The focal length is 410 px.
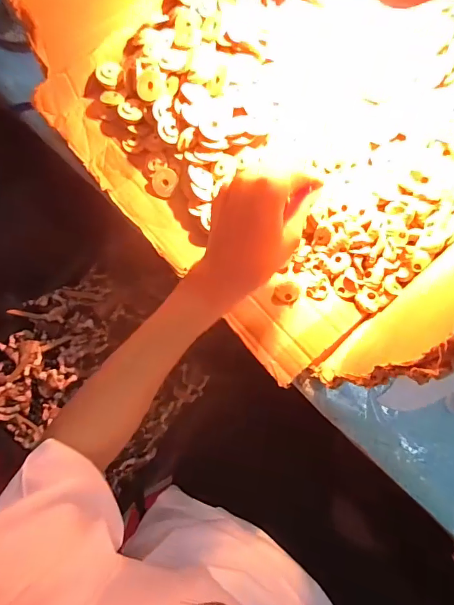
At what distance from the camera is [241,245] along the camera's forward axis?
284 mm

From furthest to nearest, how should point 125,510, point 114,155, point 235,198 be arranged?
point 125,510
point 114,155
point 235,198

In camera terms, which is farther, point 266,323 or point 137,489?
point 137,489

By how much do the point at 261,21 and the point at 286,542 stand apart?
605 mm

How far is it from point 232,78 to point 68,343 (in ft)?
1.367

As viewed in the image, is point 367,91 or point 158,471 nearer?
point 367,91

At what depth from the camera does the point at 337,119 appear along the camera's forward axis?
0.394 metres

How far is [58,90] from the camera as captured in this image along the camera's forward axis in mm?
411

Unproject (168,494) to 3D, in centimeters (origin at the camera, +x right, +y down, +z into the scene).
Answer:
(-7.4, 24.4, 51.8)

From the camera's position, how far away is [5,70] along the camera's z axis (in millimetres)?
505

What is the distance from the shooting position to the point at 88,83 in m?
0.427

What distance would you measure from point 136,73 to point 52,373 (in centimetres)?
40.7

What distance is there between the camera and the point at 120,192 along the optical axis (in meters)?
0.421

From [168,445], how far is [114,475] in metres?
0.083

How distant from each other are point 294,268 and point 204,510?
301 millimetres

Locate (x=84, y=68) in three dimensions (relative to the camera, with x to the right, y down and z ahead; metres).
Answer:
(-0.145, -0.238, 0.414)

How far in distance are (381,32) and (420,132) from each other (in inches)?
3.97

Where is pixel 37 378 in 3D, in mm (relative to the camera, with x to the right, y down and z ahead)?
(-271, 109, 581)

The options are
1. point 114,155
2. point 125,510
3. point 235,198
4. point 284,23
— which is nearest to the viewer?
point 235,198

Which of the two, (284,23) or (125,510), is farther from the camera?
(125,510)

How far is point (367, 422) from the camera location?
0.373m

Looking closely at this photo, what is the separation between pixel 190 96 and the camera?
0.378 m

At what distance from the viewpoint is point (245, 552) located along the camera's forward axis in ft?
1.372
